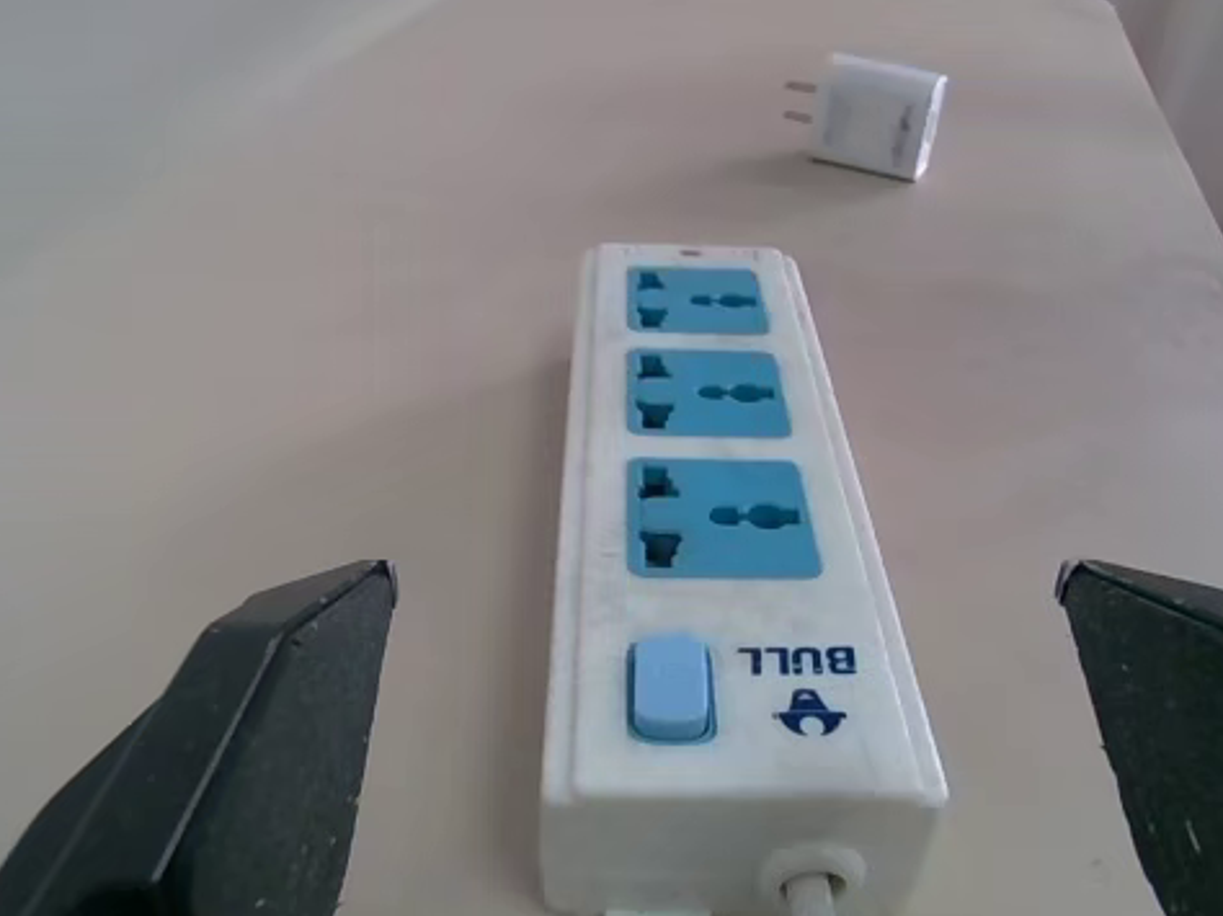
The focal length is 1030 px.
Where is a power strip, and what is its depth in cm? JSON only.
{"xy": [739, 736], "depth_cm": 14.6}
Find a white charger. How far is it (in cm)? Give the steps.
Position in the image: (875, 112)
Opposite edges: (848, 167), (872, 59)
Size in pixels = sqrt((872 - 848)^2 + (167 - 59)^2) = 111 px
Physical size ≈ 3.9 cm
Depth = focal length * physical size / size in pixels = 1030 * 3.9 / 111 = 36.2 cm
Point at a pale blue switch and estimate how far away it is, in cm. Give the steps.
Position in the image: (669, 674)
Opposite edges: (632, 690), (711, 687)
Size in pixels = sqrt((711 - 632)^2 + (690 - 687)^2) = 79 px
Physical size ≈ 1.2 cm
Depth = focal length * physical size / size in pixels = 1030 * 1.2 / 79 = 15.6 cm
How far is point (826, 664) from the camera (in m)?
0.157
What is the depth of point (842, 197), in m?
0.381
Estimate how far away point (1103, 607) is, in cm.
9.7
